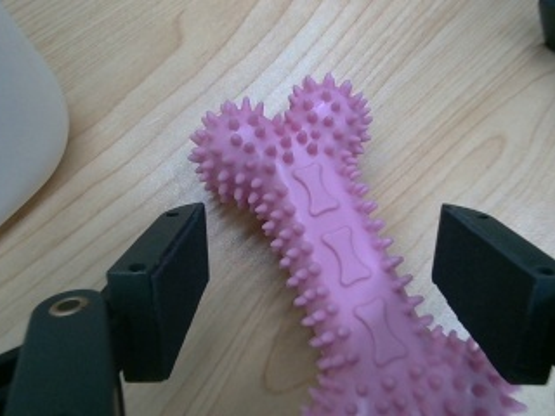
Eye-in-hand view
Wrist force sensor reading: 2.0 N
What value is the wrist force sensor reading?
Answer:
The wrist force sensor reads 2.0 N.
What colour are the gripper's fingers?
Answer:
Black
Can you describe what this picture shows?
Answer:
A pink, spiky, bone-shaped toy lies on a wood-grain surface between two black gripper fingers, with part of a smooth whitish object at the left edge.
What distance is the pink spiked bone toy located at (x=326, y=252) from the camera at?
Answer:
0.090 m.
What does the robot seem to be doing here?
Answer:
Reaching to grasp a toy
